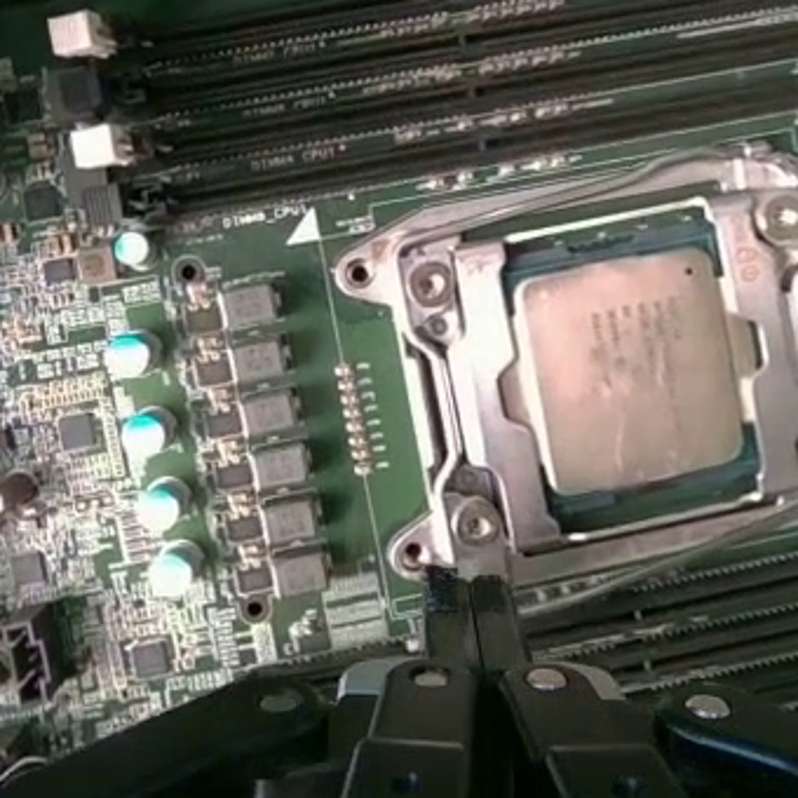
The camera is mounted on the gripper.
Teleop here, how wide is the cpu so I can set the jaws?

About 41 mm

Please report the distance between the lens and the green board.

About 180 mm

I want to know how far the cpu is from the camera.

About 178 mm

